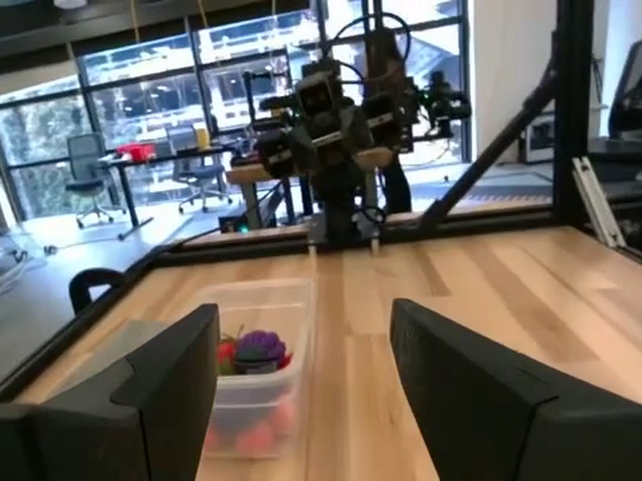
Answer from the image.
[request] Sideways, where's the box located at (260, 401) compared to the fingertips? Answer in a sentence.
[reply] Measured sideways from the fingers, the position of the box located at (260, 401) is 0.5 in left.
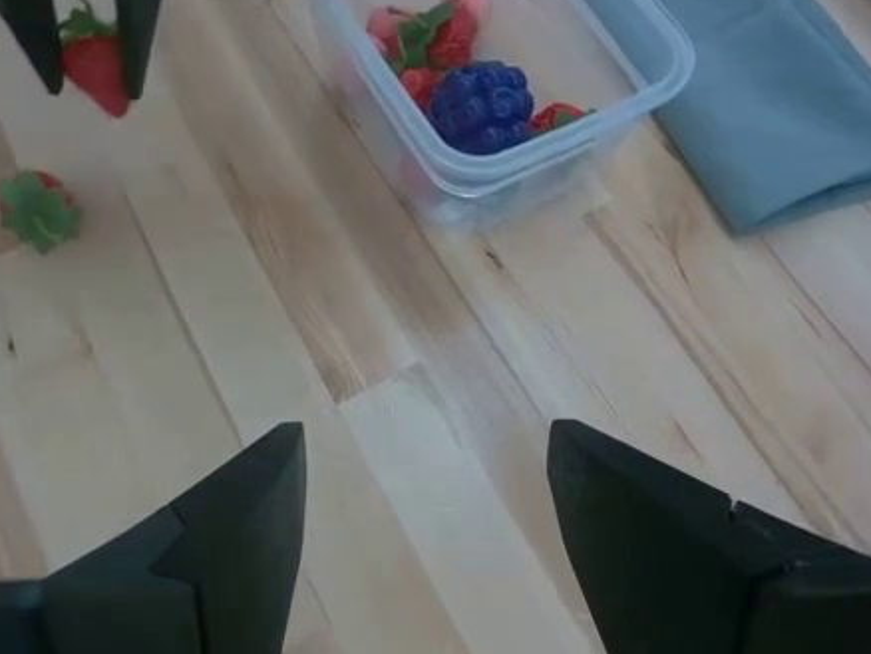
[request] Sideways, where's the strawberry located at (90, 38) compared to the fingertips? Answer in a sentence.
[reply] Measured sideways from the fingers, the position of the strawberry located at (90, 38) is 5.3 in left.
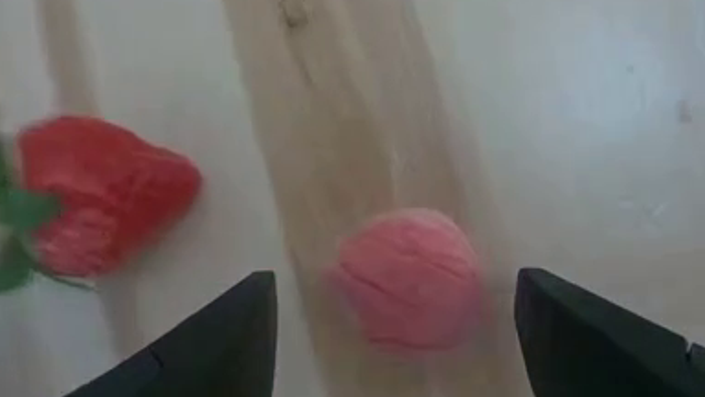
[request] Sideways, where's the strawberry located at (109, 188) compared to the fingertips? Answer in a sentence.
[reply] Measured sideways from the fingers, the position of the strawberry located at (109, 188) is 2.1 in left.
